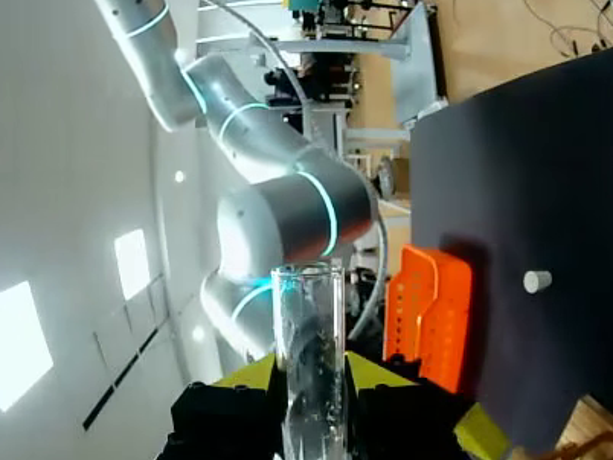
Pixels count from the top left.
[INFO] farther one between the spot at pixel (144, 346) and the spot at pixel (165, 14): the spot at pixel (144, 346)
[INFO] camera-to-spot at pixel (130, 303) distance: 2.81m
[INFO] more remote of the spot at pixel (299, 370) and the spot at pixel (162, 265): the spot at pixel (162, 265)
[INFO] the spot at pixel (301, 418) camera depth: 0.10m
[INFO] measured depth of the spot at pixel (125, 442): 2.11m
